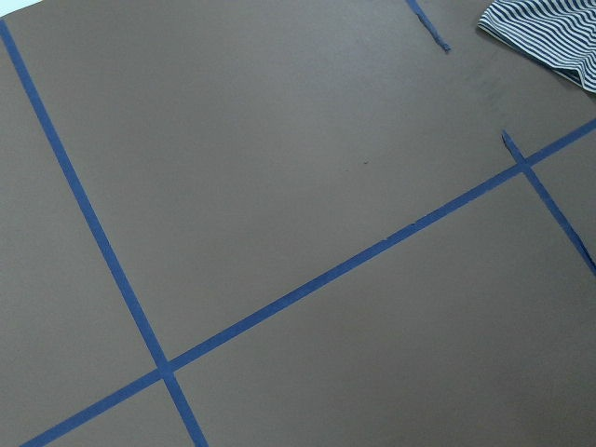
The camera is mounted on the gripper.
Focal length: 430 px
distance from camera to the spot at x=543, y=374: 40.2 cm
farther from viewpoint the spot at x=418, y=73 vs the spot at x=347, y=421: The spot at x=418, y=73
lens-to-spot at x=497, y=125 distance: 45.6 cm
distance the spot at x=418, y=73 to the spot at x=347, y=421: 35.6 cm
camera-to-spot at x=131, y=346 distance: 38.6 cm
